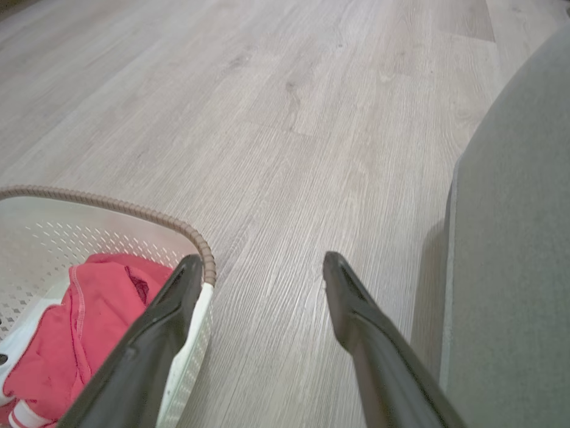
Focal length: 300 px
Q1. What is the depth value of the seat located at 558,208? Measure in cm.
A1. 19.1 cm

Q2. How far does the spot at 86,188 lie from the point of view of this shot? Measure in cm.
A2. 50.0 cm

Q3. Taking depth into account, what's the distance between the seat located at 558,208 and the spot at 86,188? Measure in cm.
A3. 59.9 cm

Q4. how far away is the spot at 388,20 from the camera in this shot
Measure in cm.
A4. 94.5 cm

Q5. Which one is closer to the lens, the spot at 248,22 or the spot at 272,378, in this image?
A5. the spot at 272,378

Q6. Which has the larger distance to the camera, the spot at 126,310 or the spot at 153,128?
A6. the spot at 153,128

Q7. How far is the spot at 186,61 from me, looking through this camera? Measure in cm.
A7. 76.1 cm

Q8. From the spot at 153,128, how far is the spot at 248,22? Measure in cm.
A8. 53.2 cm

